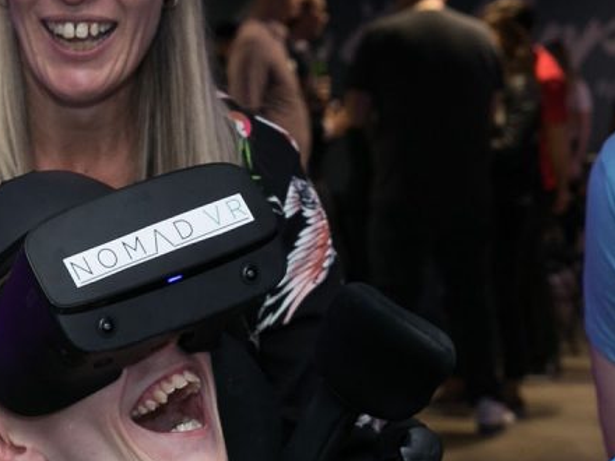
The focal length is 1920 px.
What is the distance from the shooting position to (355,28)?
1611 cm

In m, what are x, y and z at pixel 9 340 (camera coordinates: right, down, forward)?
(-0.17, 0.06, 1.13)

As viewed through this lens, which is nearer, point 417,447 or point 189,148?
point 417,447

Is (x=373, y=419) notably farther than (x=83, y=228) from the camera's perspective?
Yes

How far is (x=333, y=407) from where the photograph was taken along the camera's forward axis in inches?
50.7

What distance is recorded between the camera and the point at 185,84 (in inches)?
65.6

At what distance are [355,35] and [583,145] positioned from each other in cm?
707

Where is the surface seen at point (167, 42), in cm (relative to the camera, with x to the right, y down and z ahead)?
(-12, -16, 168)

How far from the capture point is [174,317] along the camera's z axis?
3.50ft

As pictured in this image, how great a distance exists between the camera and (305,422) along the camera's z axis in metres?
1.32

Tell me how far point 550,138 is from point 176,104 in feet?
19.4

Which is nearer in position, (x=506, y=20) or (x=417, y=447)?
(x=417, y=447)

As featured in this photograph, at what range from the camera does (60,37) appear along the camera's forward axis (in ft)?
5.26

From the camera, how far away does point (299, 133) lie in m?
6.14

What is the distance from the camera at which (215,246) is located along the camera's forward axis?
1070mm

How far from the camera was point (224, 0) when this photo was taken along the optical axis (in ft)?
52.6

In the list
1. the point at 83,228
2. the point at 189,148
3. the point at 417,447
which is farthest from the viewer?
the point at 189,148

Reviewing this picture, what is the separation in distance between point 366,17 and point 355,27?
0.12 m

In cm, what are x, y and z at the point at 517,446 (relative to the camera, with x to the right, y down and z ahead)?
(66, 68, 600)

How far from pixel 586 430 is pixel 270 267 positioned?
5210 mm

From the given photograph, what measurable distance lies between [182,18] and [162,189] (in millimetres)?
632

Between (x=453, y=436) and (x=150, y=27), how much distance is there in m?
4.73

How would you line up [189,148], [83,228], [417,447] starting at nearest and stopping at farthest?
[83,228], [417,447], [189,148]
